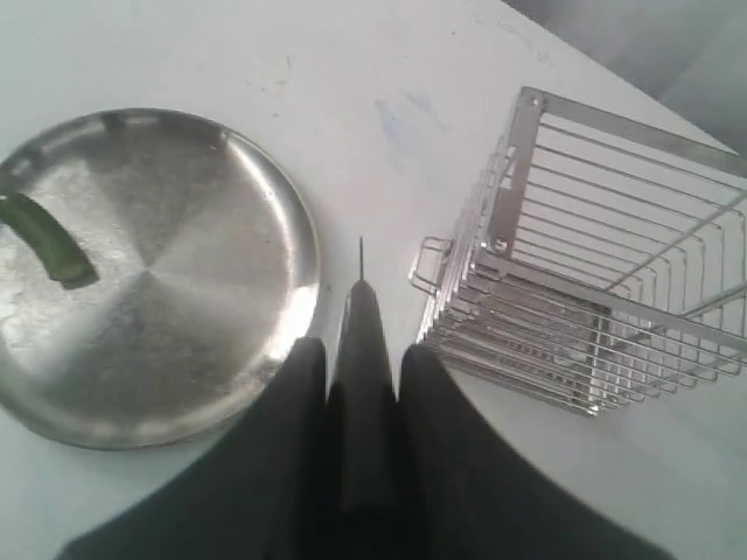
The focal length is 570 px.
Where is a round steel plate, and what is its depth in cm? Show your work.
Location: (193, 228)
Opposite edges: (159, 111), (159, 443)
Size in pixels = 443 - 111 = 332 px
Real size ~ 26.8 cm
Distance from the camera = focal length * real size / size in pixels = 570 * 26.8 / 332 = 46.0 cm
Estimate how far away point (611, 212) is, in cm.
52.2
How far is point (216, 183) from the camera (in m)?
0.485
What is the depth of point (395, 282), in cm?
47.3
